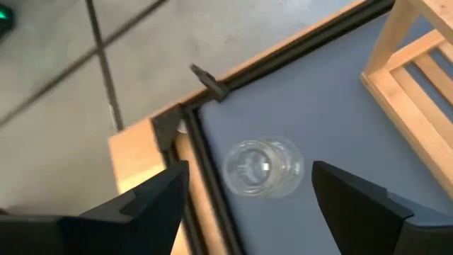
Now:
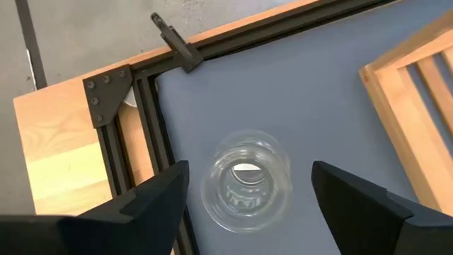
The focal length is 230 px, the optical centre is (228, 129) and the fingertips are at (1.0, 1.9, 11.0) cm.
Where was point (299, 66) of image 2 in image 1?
[308, 82]
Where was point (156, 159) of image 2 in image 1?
[204, 171]
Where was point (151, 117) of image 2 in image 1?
[196, 139]
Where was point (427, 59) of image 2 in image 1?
[421, 57]
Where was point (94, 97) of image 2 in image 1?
[158, 130]
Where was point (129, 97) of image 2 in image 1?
[181, 126]
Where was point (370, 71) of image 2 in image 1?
[366, 77]
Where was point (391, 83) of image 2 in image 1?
[385, 84]
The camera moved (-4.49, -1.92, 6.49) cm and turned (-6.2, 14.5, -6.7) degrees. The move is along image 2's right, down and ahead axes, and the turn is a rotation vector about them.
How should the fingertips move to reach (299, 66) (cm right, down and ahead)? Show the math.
In image 1: (308, 82)
Lens distortion: small
With the camera's turn undone = (308, 82) rotated by (6.2, -14.5, 6.7) degrees = (254, 65)
Disparity in x = 254 - 299 = -45 px
Pixels from centre = 254 - 228 = 26 px
Depth = (focal length * move right - pixels from centre * move ahead) / disparity = (230 * (-4.49) - 26 * 6.49) / (-45) = (-1032.7 - 168.74) / (-45) = -1201.44 / (-45) = 26.7 cm
Right of the camera = (x - centre x) * depth / focal length = (299 - 228) * 26.7 / 230 = 8.2 cm
Down from the camera = (y - centre y) * depth / focal length = (66 - 129) * 26.7 / 230 = -7.3 cm
From the fingertips = (right, down, depth) - fingertips = (8.2, -7.3, 26.7) - (1.0, 1.9, 11.0) = (7.2, -9.2, 15.7) cm
Between the fingers? no
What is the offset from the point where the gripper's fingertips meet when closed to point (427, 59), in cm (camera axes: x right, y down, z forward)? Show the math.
In image 1: (421, 57)
Lens distortion: small
With the camera's turn undone = (421, 57) rotated by (6.2, -14.5, 6.7) degrees = (349, 60)
Disparity in x = 349 - 427 = -78 px
Pixels from centre = 349 - 228 = 121 px
Depth = (focal length * move right - pixels from centre * move ahead) / disparity = (230 * (-4.49) - 121 * 6.49) / (-78) = (-1032.7 - 785.29) / (-78) = -1817.99 / (-78) = 23.3 cm
Right of the camera ≈ 20.5 cm
Down from the camera ≈ -7.2 cm
From the fingertips = (right, down, depth) - fingertips = (20.5, -7.2, 23.3) - (1.0, 1.9, 11.0) = (19.5, -9.1, 12.3) cm
Between the fingers? no
